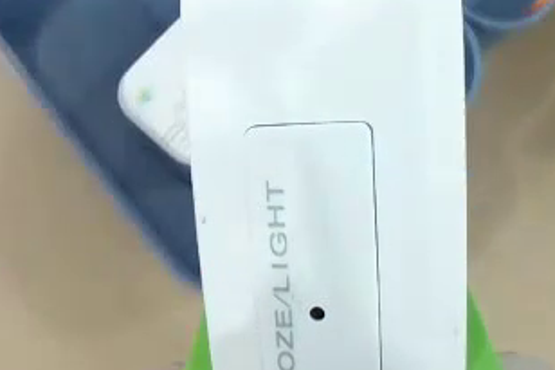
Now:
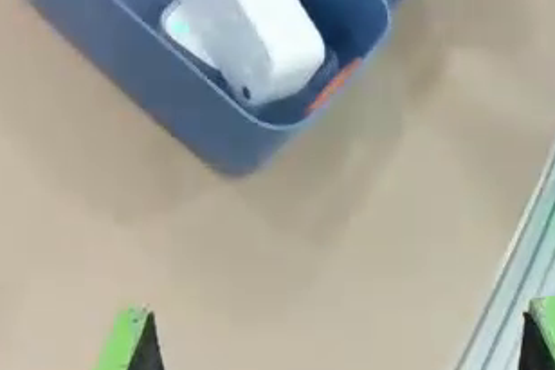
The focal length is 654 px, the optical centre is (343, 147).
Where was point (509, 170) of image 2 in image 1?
out of view
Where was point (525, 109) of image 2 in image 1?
out of view
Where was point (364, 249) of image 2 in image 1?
out of view
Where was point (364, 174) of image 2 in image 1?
hidden
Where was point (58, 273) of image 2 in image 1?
out of view
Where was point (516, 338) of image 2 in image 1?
out of view
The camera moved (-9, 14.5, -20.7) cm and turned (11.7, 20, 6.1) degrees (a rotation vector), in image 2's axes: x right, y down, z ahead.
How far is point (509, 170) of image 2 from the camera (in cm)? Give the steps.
Same point in image 1: out of view, so can't triangulate
Depth ≈ 68.2 cm
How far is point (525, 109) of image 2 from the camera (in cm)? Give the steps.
Same point in image 1: out of view, so can't triangulate
Depth ≈ 74.0 cm
